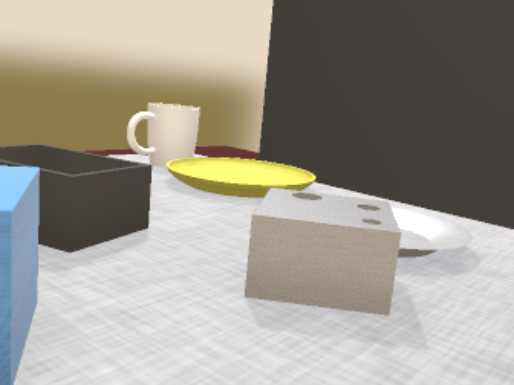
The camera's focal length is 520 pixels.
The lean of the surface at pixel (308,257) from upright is 0°.
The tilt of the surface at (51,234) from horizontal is 90°.
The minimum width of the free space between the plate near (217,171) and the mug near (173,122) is 0.022 metres.
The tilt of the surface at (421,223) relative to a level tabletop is 23°.
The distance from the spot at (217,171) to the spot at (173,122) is 0.089 metres.
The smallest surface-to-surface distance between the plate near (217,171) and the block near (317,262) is 0.172 metres.
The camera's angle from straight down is 78°.
